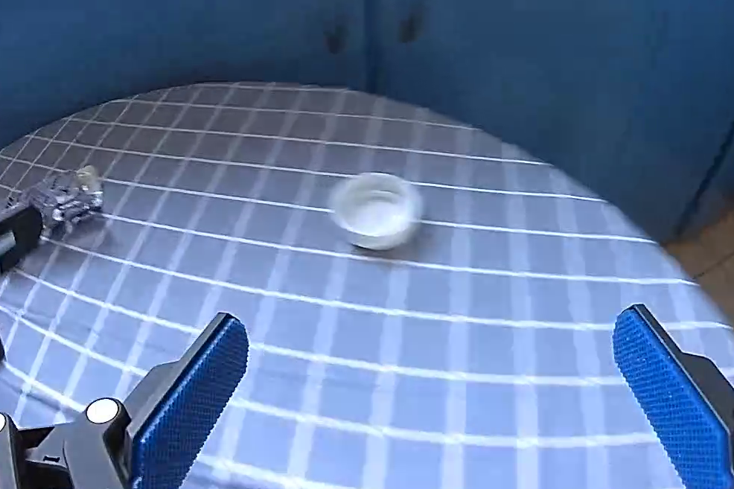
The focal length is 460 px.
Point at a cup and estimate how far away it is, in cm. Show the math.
Position in the image: (377, 211)
Edge pixels: (331, 211), (422, 211)
Size in pixels = 422 - 331 = 91 px
Physical size: about 4.3 cm
Distance = focal length * physical size / size in pixels = 460 * 4.3 / 91 = 21.7 cm
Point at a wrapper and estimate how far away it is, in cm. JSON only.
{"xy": [66, 199], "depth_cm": 18.6}
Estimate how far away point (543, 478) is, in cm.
13.5
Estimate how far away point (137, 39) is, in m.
0.277
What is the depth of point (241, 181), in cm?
23.4
